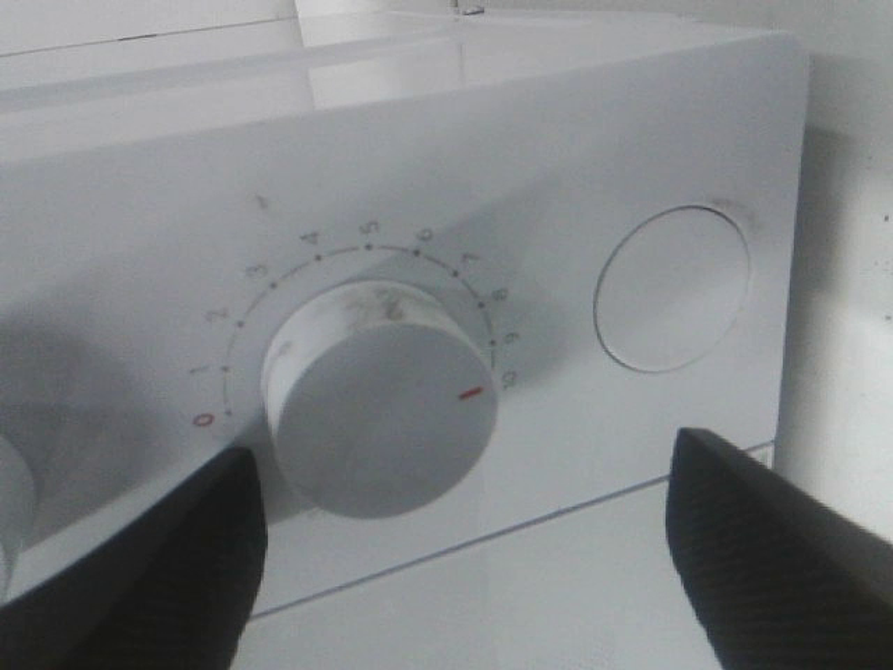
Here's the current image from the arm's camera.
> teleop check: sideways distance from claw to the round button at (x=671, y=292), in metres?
Roughly 0.043 metres right.
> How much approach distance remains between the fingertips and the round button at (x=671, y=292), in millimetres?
About 24 millimetres, forward only.
